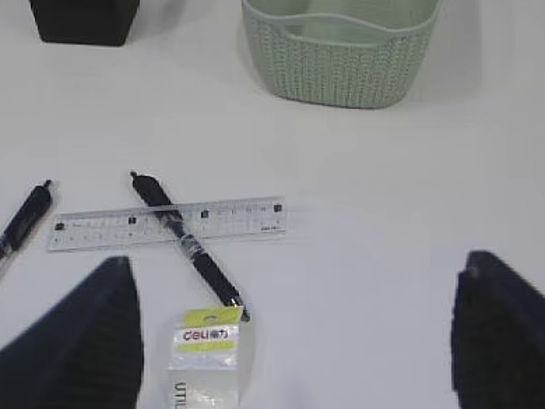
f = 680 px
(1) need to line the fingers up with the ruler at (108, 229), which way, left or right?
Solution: From what I can see, left.
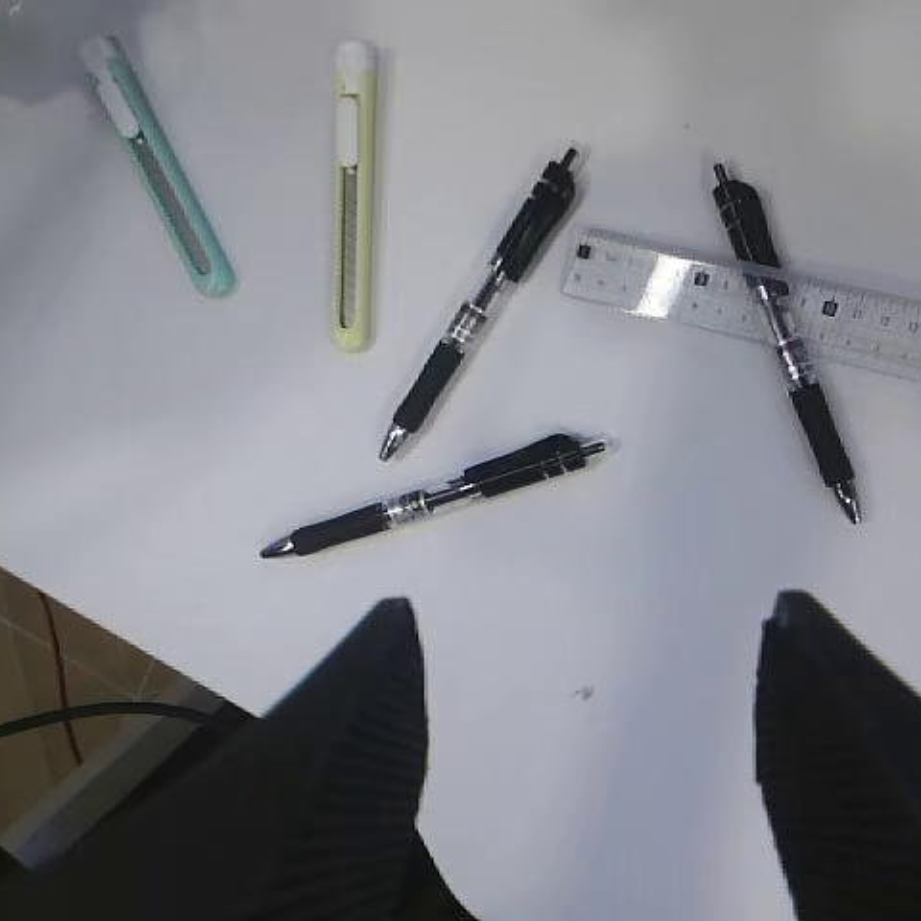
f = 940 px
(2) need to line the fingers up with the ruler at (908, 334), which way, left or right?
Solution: From what I can see, right.
